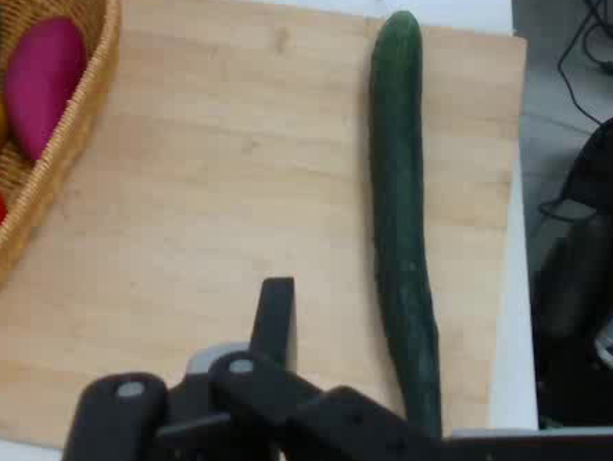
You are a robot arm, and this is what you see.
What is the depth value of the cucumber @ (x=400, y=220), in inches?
21.8 inches
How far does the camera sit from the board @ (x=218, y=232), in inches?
23.2 inches
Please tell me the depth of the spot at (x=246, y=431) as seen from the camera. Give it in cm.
13.2 centimeters
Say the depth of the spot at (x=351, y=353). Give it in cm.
54.8 centimeters
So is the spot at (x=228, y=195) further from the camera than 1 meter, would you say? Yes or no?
no
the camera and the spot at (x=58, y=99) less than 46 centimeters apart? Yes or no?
no
